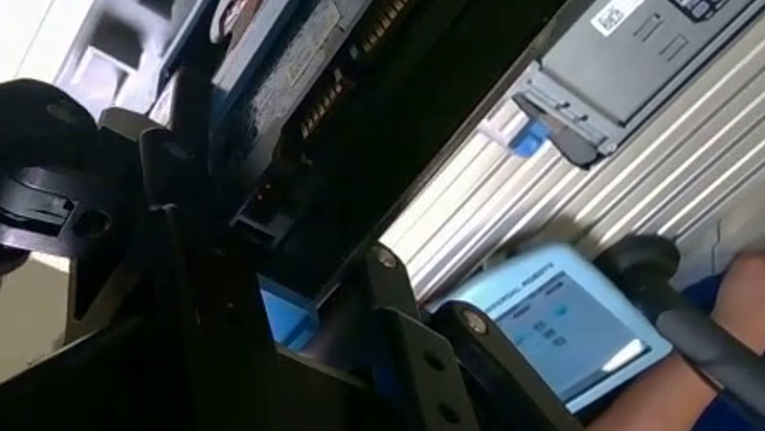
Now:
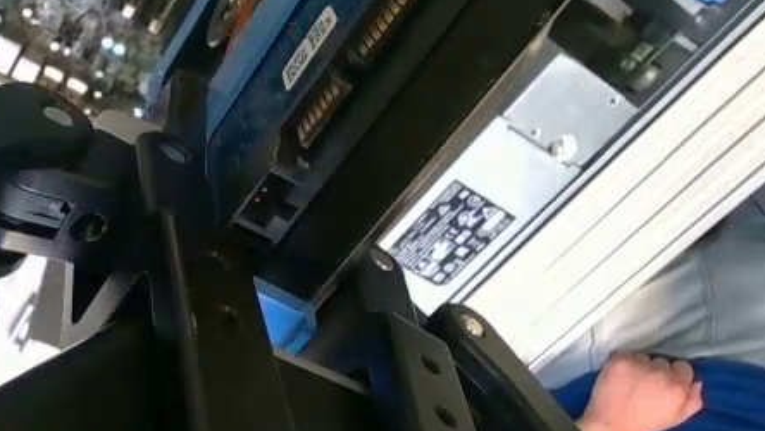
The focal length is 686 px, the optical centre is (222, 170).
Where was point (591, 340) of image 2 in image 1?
[717, 237]
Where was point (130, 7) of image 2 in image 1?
out of view
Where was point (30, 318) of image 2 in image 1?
hidden
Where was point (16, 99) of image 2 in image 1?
on the gripper
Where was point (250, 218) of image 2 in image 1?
moved
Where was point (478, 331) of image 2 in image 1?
on the gripper
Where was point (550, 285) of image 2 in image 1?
out of view
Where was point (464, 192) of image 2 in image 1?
out of view
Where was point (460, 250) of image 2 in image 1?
out of view
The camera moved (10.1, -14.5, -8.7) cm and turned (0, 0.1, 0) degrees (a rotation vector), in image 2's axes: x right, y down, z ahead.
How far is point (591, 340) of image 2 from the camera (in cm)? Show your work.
Match in image 1: (717, 237)
Lens distortion: too large to triangulate
Estimated depth ≈ 90.2 cm
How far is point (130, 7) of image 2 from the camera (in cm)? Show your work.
Match in image 1: out of view, so can't triangulate
Estimated depth ≈ 46.5 cm
